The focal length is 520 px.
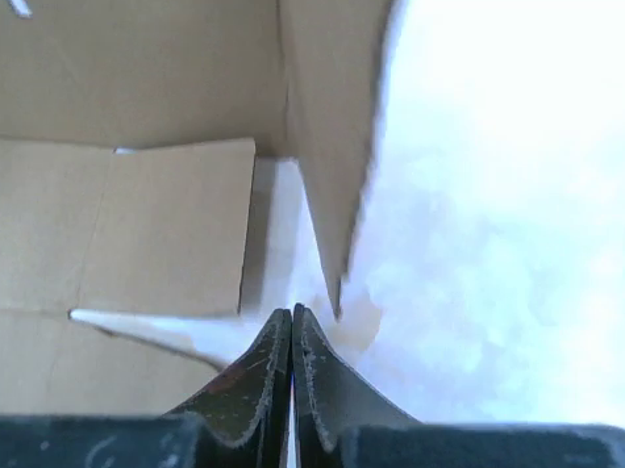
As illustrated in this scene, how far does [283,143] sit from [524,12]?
0.108 meters

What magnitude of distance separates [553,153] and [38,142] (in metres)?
0.182

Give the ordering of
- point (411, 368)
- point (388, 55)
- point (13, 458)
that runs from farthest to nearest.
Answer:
point (388, 55)
point (411, 368)
point (13, 458)

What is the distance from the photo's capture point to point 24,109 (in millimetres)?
167

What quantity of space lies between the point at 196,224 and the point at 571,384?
130 mm

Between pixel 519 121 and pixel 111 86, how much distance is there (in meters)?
0.137

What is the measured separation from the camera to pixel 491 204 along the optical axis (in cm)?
17.5

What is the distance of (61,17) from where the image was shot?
0.427 feet

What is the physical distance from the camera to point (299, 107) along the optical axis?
16.3cm

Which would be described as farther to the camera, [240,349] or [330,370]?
[240,349]

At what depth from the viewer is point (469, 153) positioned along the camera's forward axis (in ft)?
0.592

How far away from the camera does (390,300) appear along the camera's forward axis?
0.166m

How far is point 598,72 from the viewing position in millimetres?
190

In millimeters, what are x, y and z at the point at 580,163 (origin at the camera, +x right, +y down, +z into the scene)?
(93, -24, 179)

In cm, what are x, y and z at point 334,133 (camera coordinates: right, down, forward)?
(0.8, -3.4, 17.6)

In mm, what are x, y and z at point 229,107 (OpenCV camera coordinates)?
(-25, -39, 159)

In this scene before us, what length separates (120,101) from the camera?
15.9 centimetres

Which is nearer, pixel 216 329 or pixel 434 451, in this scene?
pixel 434 451

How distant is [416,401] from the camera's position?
15.6cm

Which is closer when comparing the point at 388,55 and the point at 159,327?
the point at 159,327

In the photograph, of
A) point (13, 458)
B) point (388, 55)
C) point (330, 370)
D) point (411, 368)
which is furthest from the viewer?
point (388, 55)

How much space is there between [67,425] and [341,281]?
0.137 m

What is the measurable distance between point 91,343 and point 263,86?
0.097 meters
